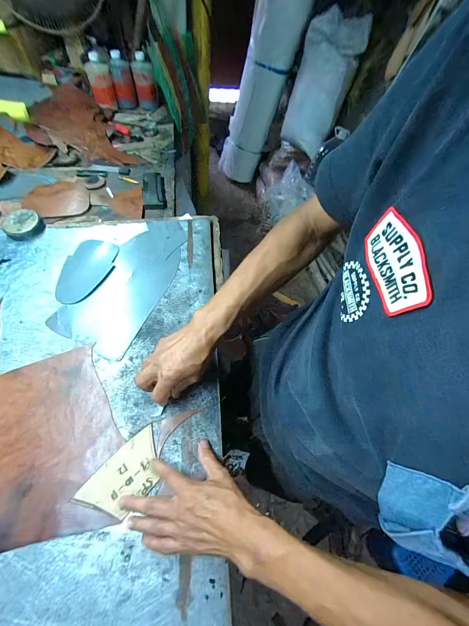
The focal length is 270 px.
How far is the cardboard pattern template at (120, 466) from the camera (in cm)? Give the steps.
Opposite edges: (151, 424), (76, 501)
Physical size ≈ 15.4 cm
Apparent size = √((151 − 76)² + (501 − 424)²) = 107 px
Distance = focal length × physical size ÷ apparent size = 270 × 15.4 ÷ 107 = 38.9 cm
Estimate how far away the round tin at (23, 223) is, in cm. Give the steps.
Opposite edges: (1, 225), (45, 225)
Physical size ≈ 9.9 cm
Apparent size = 45 − 1 = 44 px
Distance = focal length × physical size ÷ apparent size = 270 × 9.9 ÷ 44 = 60.8 cm
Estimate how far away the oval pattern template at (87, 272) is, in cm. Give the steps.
Opposite edges: (110, 242), (57, 301)
Physical size ≈ 16.9 cm
Apparent size = √((110 − 57)² + (301 − 242)²) = 79 px
Distance = focal length × physical size ÷ apparent size = 270 × 16.9 ÷ 79 = 57.8 cm
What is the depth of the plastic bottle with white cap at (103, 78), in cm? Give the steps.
Opposite edges: (93, 48), (109, 108)
Physical size ≈ 21.3 cm
Apparent size = √((109 − 93)² + (108 − 48)²) = 62 px
Distance = focal length × physical size ÷ apparent size = 270 × 21.3 ÷ 62 = 92.8 cm
